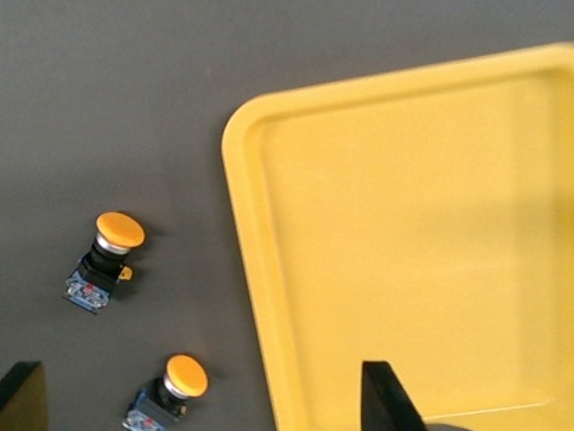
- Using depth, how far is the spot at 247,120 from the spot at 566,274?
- about 279 mm
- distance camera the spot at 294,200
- about 424 mm
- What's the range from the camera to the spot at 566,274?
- about 447 mm
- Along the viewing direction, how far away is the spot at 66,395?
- about 485 mm
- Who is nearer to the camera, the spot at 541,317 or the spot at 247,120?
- the spot at 247,120
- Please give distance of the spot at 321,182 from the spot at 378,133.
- about 56 mm
